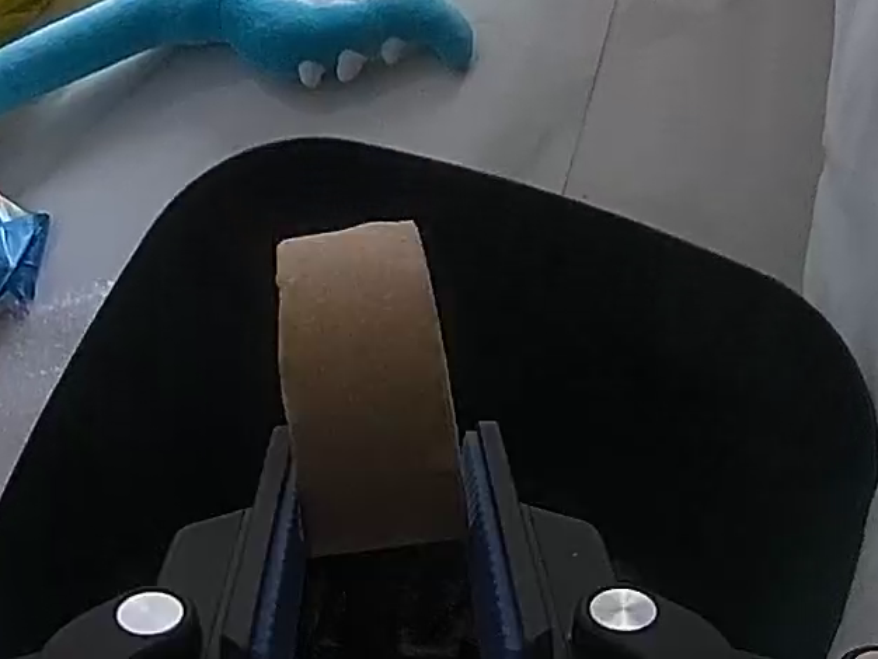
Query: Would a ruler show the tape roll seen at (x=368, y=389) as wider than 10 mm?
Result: Yep
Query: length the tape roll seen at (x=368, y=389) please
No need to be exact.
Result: About 45 mm
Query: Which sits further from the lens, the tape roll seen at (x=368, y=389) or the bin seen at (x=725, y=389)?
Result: The bin
